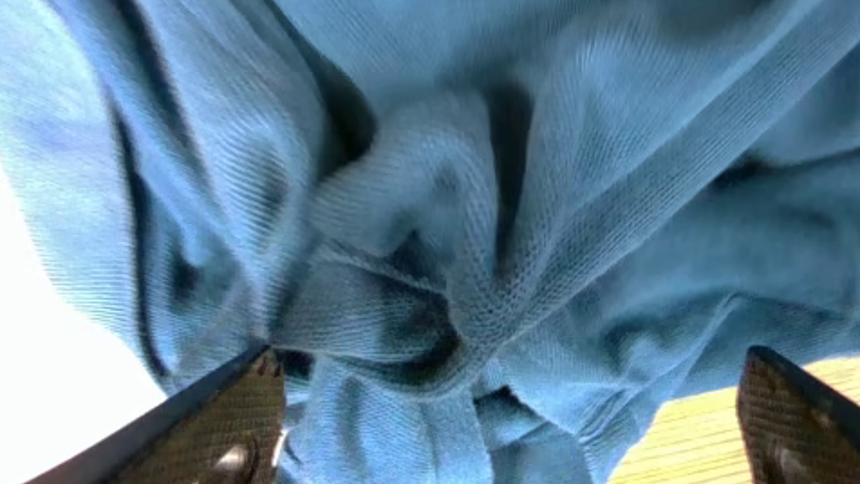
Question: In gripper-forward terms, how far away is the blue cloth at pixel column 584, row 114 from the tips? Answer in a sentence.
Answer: The axial distance from the jaws to the blue cloth at pixel column 584, row 114 is 2.8 cm.

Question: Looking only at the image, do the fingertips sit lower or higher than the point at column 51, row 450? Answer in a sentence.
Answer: In the image, the fingertips appear higher than the point at column 51, row 450.

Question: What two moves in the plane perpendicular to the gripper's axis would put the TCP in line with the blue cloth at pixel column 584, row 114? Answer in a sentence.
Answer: The alignment correction needed for the blue cloth at pixel column 584, row 114 in the gripper's own frame is 1.3 cm to the right and 3.4 cm up.

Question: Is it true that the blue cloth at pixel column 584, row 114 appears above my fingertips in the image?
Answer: Yes.

